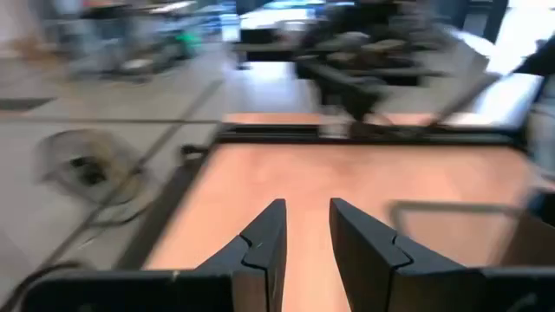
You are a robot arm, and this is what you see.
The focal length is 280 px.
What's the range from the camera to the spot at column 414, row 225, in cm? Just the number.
47.8
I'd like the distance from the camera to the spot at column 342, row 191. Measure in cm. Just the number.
56.3
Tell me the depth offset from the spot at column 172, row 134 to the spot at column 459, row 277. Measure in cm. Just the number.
-272.2
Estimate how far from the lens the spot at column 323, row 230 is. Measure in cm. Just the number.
48.5
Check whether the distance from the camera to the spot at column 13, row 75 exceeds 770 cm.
No.
